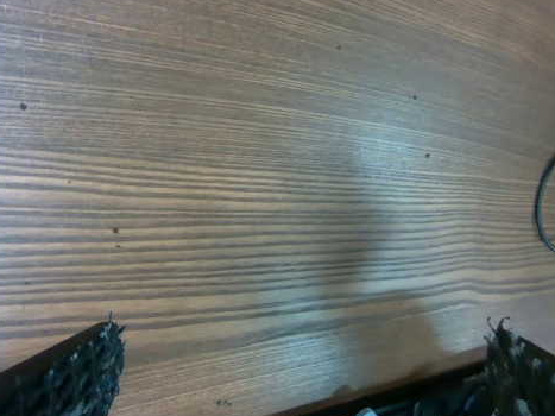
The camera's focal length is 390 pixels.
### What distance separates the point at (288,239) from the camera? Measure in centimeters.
30.7 centimeters

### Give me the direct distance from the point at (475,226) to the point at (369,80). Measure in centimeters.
20.4 centimeters

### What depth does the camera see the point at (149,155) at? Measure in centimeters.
25.3 centimeters

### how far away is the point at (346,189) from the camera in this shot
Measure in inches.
12.5 inches

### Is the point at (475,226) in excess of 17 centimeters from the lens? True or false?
True

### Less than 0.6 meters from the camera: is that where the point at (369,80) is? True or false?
True

